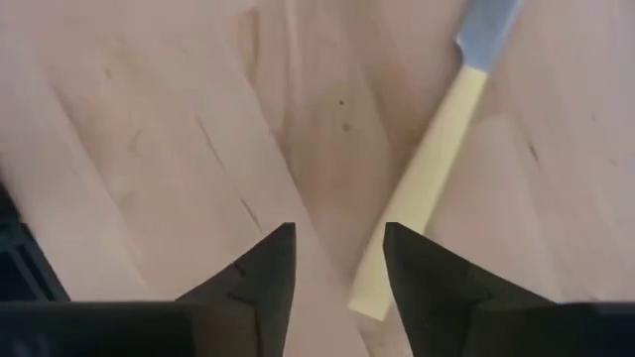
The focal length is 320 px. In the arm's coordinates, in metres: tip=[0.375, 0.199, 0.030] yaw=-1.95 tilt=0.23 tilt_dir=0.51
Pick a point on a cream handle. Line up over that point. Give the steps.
Cream handle: at (428, 180)
Spot straight below the gripper: (353, 203)
Gap right in the image ≈ 0.032 m
Gap up in the image ≈ 0.012 m
Image right, in the arm's axes = (cos(yaw), sin(yaw)) = (cos(-1.95), sin(-1.95)) = (-0.370, -0.929)
Image up, in the arm's axes = (-sin(yaw), cos(yaw)) = (0.929, -0.370)
Move = gap right × image right + gap up × image up = 0.032 × (-0.370, -0.929) + 0.012 × (0.929, -0.370) = (-0.001, -0.034) m
Target = tip + move = (0.375, 0.199) + (-0.001, -0.034) = (0.374, 0.165) m
Distance to move = √((-0.001)² + (-0.034)²) = 0.034 m
Already lined up (within 0.02 m)? 0.034 ≥ 0.02, so no
